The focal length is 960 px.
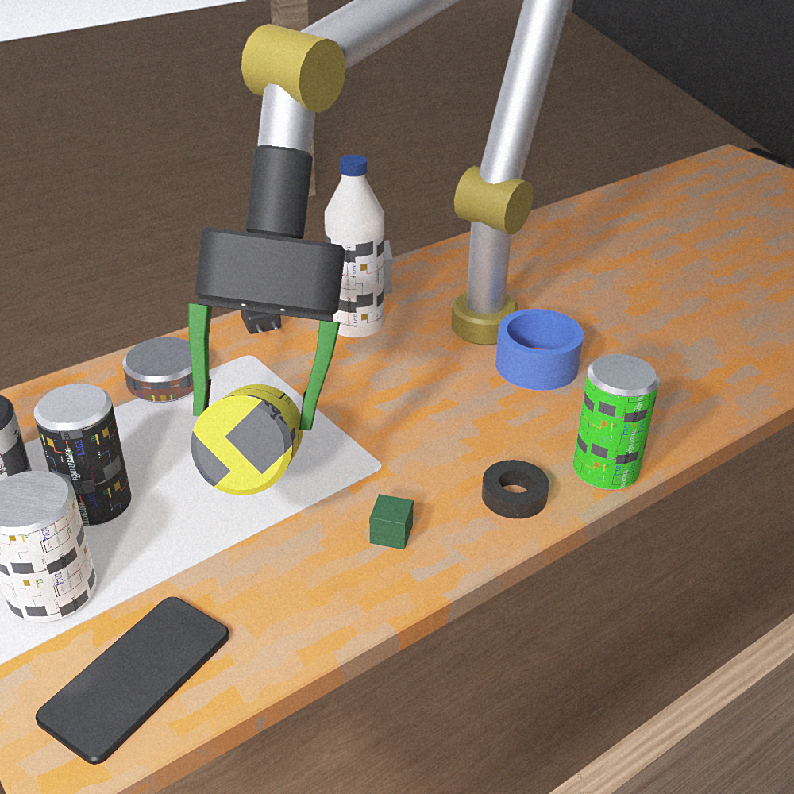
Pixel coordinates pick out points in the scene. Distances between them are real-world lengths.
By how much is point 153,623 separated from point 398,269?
645 mm

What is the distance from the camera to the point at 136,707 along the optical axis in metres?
0.73

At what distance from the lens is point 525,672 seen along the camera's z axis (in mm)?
1813

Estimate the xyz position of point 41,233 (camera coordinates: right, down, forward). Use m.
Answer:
(-1.184, -0.547, 3.210)

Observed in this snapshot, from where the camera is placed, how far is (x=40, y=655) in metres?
0.78

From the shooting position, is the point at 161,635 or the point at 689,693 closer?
the point at 689,693

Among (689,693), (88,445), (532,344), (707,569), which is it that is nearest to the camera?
(689,693)

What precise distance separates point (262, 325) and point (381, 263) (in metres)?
0.16

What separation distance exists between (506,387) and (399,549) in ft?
0.92

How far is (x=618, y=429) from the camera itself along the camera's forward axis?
2.932ft

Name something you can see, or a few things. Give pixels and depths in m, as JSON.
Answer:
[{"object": "can", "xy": [43, 548], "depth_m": 0.753}]

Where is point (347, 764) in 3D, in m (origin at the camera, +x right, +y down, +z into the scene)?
(-0.085, 0.631, 1.655)

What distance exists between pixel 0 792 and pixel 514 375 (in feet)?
3.85

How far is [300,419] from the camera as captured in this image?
0.85m

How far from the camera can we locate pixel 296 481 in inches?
37.32

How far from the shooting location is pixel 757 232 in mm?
1392

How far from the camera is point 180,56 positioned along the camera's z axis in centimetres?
470.6

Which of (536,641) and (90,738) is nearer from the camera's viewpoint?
(90,738)
